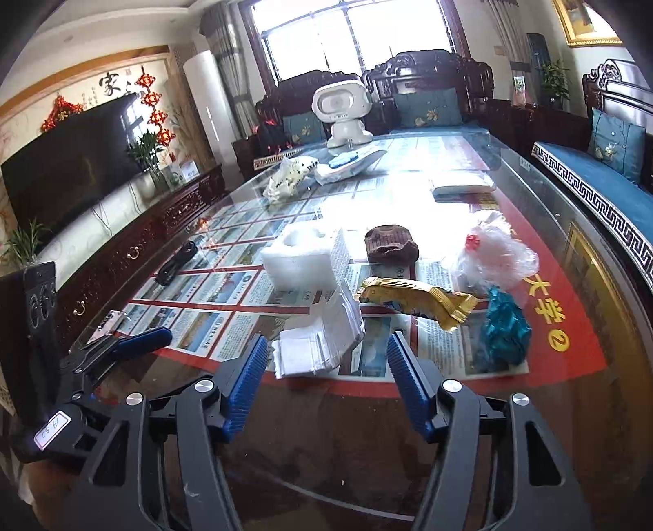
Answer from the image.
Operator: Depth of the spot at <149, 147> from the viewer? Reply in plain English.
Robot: Depth: 5.2 ft.
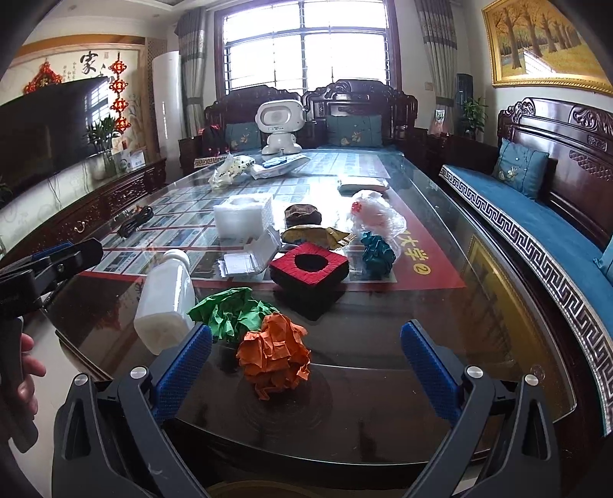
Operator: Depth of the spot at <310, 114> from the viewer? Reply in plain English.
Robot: Depth: 6.7 ft.
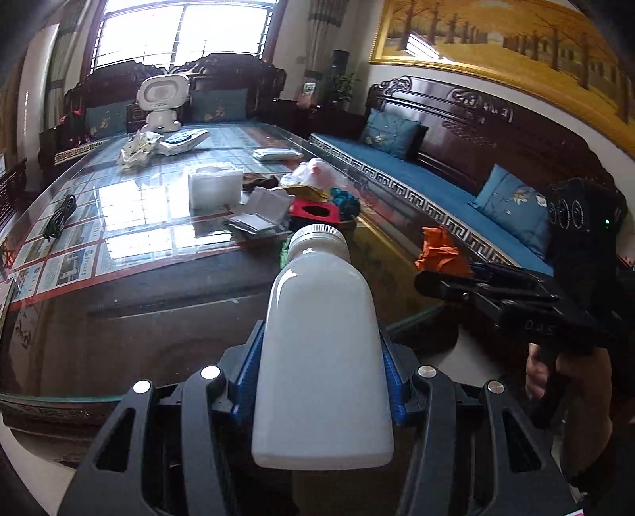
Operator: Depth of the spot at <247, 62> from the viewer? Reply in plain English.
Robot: Depth: 5.2 ft.
